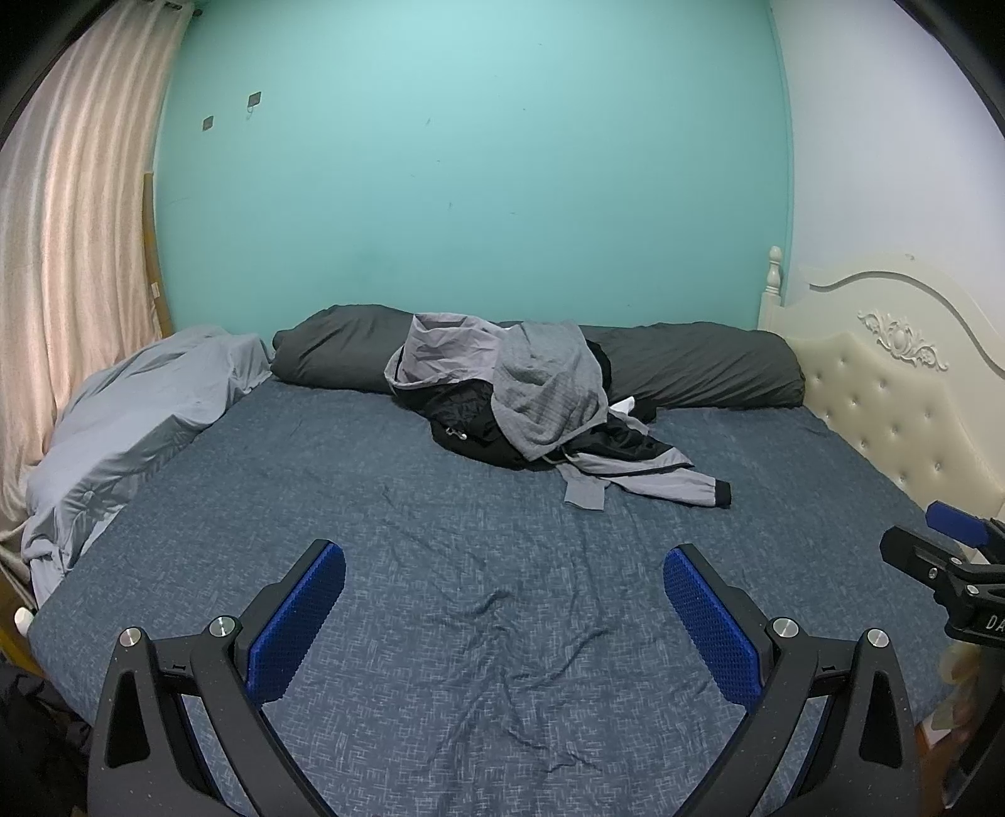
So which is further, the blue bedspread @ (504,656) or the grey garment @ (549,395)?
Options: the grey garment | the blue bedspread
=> the grey garment
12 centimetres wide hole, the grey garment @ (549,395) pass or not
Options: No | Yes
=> No
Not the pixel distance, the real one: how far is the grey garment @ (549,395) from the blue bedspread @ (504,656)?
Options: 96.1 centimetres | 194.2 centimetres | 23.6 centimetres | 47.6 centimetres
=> 47.6 centimetres
